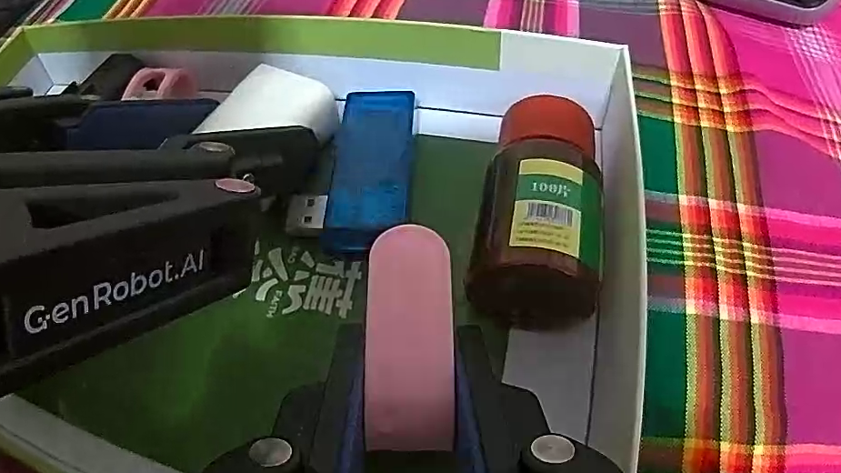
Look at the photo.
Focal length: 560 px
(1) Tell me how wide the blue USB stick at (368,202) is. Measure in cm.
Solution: For the blue USB stick at (368,202), the width is 2.1cm.
